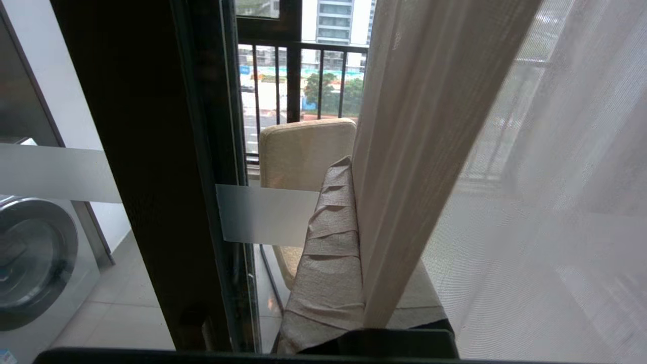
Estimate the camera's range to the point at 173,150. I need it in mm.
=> 256 millimetres
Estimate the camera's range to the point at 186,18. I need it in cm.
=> 25.0 centimetres
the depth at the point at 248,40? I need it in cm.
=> 166.8 centimetres
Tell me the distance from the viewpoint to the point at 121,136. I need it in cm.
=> 24.6 centimetres
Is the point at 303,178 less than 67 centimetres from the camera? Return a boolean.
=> false
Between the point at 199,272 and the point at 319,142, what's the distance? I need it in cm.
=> 120.1 centimetres
